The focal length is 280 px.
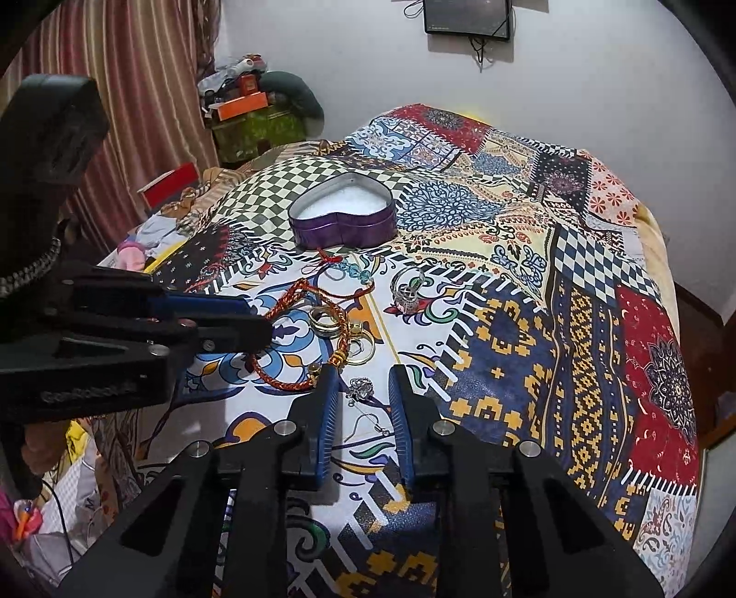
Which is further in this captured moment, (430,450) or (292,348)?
(292,348)

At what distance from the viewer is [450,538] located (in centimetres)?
4.0

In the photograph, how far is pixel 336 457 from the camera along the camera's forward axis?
0.316 feet

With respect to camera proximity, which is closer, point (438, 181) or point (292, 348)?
point (292, 348)

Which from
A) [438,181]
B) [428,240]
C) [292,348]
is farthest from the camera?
[438,181]

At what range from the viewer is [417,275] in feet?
0.614

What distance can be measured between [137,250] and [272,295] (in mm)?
693

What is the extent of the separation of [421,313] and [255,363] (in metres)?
0.095

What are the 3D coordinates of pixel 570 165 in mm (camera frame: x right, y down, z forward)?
(510, -334, 481)

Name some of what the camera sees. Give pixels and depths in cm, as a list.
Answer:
- small silver earring [360, 388]: 12.3 cm
- silver pendant [407, 289]: 17.8 cm

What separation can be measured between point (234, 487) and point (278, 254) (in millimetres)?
213

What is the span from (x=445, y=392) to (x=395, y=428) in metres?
0.029

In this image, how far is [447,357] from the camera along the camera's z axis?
0.427 ft

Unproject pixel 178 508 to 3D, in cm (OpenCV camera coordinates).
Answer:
(-4.1, 4.6, 4.2)

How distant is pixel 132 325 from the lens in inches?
2.88

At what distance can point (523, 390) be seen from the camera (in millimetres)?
111

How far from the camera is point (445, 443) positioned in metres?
0.070

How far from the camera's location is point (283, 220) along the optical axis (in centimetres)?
30.5
